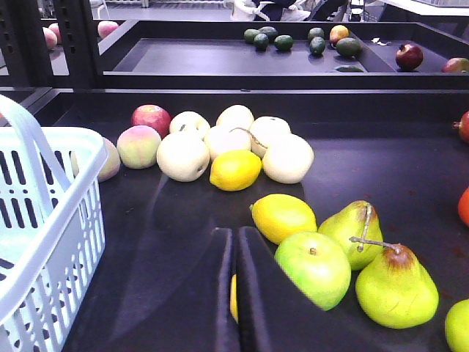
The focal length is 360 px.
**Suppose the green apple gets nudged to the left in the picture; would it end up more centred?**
yes

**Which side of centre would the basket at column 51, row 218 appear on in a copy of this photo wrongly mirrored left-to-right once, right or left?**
right

